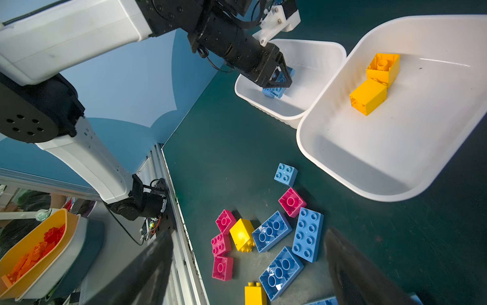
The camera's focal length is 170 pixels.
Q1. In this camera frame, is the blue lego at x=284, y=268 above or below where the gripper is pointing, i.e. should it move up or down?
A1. down

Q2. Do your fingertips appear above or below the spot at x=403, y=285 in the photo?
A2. Above.

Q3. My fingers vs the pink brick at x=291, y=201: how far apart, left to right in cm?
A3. right by 8.4

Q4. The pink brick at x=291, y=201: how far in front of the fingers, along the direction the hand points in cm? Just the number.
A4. 15.6

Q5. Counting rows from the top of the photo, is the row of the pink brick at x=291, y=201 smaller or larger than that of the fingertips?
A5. Smaller.

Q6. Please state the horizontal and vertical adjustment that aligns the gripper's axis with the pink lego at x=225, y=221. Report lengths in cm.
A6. left by 3.7, down by 21.3

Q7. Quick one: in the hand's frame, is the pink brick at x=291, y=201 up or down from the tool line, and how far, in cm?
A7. down by 13.2

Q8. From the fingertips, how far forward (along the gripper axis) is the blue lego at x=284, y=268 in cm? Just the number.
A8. 8.4

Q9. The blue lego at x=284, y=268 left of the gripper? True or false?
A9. False.

